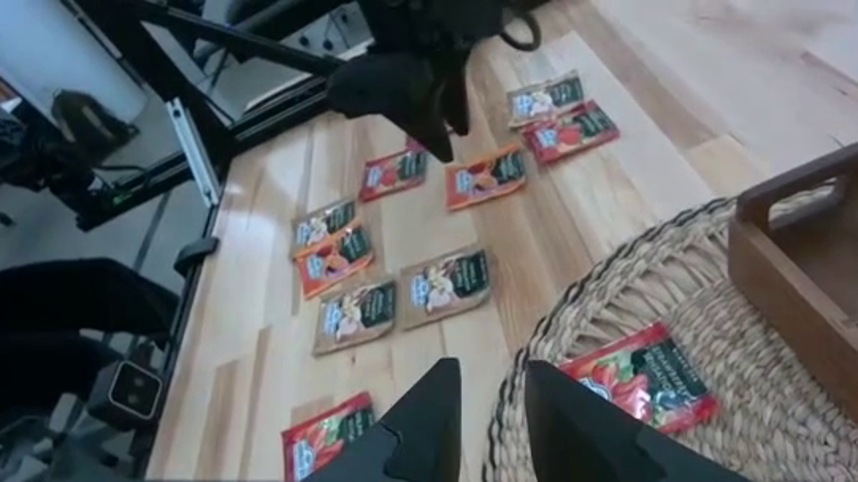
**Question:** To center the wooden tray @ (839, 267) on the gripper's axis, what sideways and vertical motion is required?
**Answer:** To line the gripper up with the wooden tray @ (839, 267) in its own frame, it should move 21.1cm right and 3.4cm down.

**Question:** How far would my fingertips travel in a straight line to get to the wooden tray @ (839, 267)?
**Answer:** Measured from the fingertips, the wooden tray is 27.7cm away.

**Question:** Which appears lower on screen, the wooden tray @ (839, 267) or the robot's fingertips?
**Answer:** In the picture, the robot's fingertips appear lower than the wooden tray @ (839, 267).

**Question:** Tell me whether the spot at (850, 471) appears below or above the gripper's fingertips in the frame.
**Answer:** In the frame, the spot at (850, 471) is below the gripper's fingertips.

